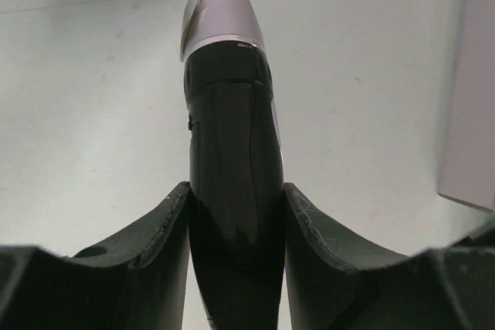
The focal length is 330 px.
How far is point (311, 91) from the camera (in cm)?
26.7
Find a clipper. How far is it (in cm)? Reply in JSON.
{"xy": [237, 244], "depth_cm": 11.6}
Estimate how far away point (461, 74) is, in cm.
36.0
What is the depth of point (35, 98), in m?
0.174
